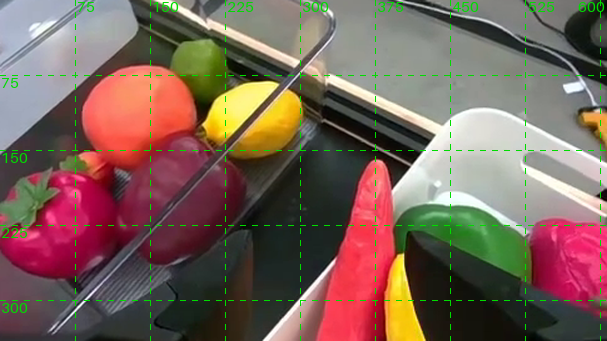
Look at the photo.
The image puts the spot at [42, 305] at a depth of 27.1 cm.
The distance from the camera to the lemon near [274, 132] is 28.2 cm.
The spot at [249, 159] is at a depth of 30.5 cm.
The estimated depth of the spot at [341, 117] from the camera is 31.5 cm.
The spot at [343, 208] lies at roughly 28.7 cm from the camera.
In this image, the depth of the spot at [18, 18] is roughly 42.7 cm.
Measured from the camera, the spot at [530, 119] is 130.5 cm away.
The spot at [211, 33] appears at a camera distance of 35.3 cm.
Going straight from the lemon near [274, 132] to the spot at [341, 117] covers 6.0 cm.
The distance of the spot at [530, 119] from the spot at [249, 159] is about 126.9 cm.
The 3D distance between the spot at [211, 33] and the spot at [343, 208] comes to 19.3 cm.
